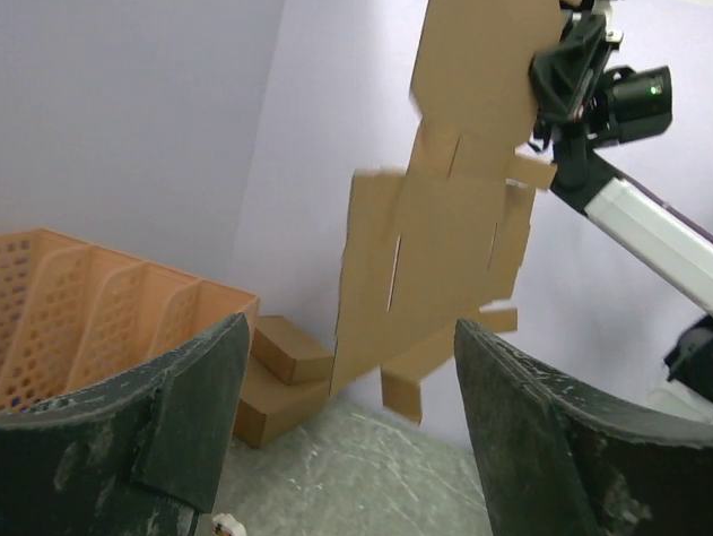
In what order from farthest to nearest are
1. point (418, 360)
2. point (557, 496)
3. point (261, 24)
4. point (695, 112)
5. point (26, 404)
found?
point (261, 24) → point (695, 112) → point (26, 404) → point (418, 360) → point (557, 496)

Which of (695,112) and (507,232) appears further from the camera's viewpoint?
(695,112)

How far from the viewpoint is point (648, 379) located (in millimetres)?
777

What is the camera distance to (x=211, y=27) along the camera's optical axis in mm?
748

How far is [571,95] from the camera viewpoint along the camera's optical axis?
417 mm

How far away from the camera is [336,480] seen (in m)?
0.676

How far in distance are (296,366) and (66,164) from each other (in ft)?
1.532

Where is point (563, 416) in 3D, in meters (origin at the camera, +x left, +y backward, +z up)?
(-0.036, -0.077, -0.026)

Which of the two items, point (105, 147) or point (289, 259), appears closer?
point (105, 147)

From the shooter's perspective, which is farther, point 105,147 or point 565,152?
point 105,147

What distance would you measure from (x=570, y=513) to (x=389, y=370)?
0.727ft

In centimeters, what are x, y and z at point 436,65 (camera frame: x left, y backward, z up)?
(-4.5, -24.7, 11.4)

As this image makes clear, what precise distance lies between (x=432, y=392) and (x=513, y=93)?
66.3cm

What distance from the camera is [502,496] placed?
0.102 metres

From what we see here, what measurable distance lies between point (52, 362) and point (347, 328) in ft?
1.682

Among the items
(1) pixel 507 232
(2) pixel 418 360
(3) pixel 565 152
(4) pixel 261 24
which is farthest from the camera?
(4) pixel 261 24

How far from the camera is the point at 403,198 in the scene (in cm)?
26.2

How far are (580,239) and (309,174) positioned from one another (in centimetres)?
53.6

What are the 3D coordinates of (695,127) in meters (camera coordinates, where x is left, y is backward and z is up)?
(-0.566, -0.734, 0.235)

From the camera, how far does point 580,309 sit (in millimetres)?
799

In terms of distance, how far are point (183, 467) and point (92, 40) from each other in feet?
2.213

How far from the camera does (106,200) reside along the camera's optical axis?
0.684 meters

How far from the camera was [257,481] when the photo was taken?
0.631 metres
